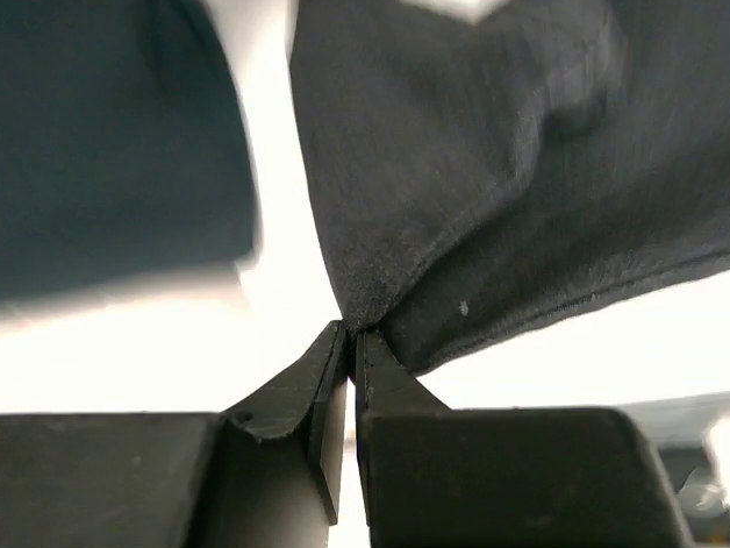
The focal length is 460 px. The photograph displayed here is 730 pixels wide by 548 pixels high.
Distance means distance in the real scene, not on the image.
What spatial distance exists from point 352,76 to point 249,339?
0.295m

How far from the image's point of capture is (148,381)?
0.405 metres

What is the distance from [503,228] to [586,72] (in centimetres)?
9.3

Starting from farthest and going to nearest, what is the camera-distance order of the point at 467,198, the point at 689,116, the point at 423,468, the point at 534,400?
the point at 534,400
the point at 467,198
the point at 689,116
the point at 423,468

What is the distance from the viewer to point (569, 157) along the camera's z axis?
0.258 metres

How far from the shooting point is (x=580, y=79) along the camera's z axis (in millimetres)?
241

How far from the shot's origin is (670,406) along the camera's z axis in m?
0.303

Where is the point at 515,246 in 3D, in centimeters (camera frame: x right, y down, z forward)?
(9.2, -1.7, 27.6)

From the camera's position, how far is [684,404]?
0.976 ft

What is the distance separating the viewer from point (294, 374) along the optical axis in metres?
0.097

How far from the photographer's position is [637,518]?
0.029 meters

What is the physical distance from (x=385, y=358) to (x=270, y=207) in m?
0.308

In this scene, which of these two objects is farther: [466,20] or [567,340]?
[567,340]

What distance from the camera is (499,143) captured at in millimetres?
271

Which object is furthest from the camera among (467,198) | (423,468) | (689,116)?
(467,198)

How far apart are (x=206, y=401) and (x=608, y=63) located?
1.361ft

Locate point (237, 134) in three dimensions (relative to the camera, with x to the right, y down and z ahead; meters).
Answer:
(-0.098, -0.107, 0.350)

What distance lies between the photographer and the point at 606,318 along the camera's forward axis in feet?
0.978

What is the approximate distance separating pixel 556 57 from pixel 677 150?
0.261 feet

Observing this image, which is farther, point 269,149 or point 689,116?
point 269,149

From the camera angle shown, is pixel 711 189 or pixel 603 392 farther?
pixel 603 392

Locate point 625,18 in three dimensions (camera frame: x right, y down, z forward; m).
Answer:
(0.126, -0.123, 0.217)

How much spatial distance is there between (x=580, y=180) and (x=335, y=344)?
20.6cm
